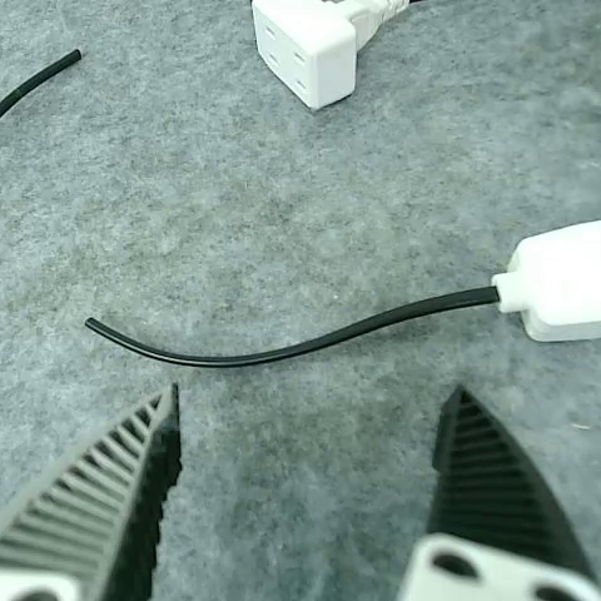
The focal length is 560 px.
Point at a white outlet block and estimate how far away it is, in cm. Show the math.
Pixel: (579, 274)
Opposite edges: (564, 229), (578, 339)
Size in the image = √((578 − 564)² + (339 − 229)²) = 111 px
True size ≈ 3.1 cm
Distance from the camera = focal length × true size / size in the image = 560 × 3.1 / 111 = 15.6 cm
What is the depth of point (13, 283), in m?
0.21
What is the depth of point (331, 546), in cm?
15.0
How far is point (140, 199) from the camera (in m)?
0.22
